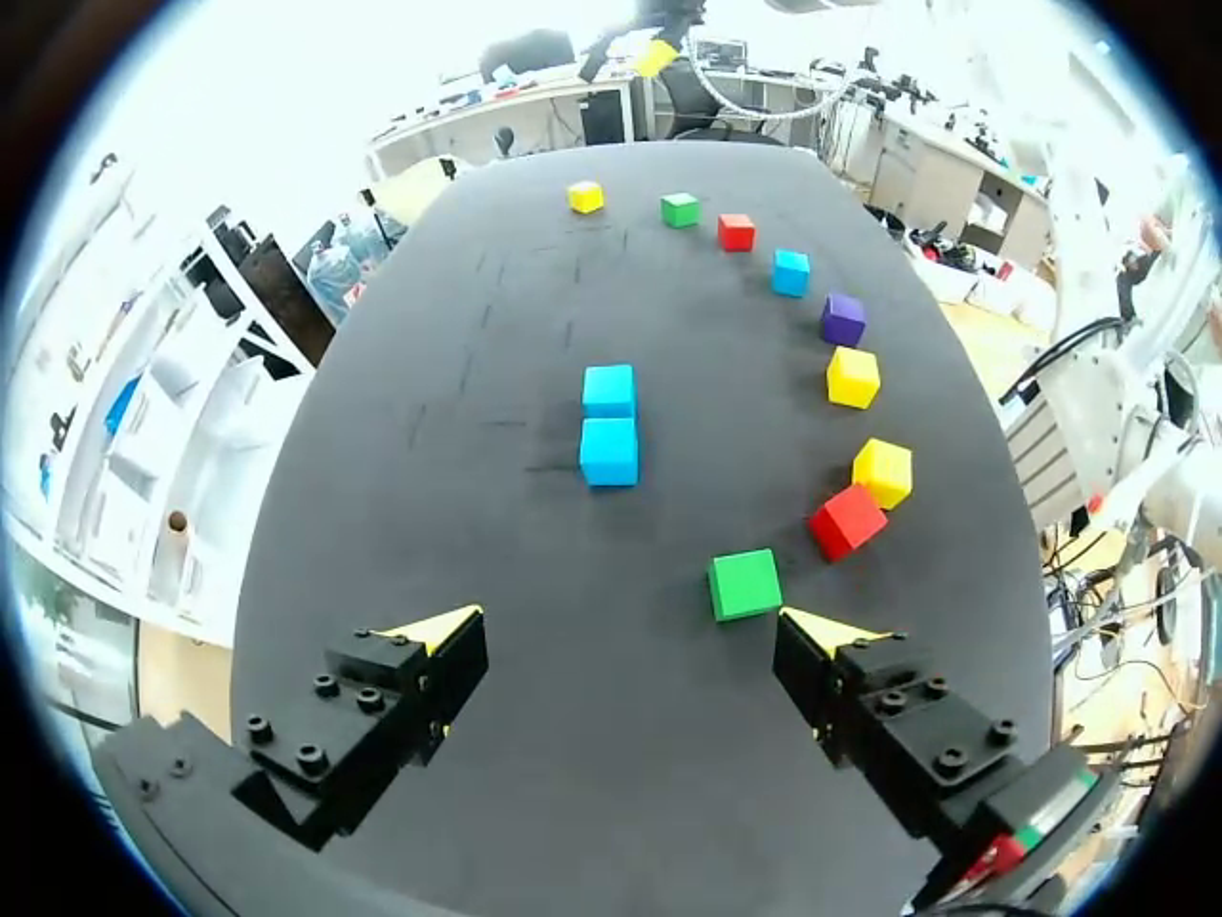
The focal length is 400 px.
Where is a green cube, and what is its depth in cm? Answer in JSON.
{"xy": [745, 583], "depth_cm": 18.5}
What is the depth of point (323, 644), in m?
0.206
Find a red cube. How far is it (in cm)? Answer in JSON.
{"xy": [850, 516], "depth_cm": 19.4}
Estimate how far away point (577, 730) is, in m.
0.181
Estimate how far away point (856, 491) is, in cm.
20.0
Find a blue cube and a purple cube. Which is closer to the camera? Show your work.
Blue cube: at (608, 438), depth ≈ 23.0 cm
Purple cube: at (842, 314), depth ≈ 26.4 cm
Depths: 23.0 < 26.4
Answer: blue cube
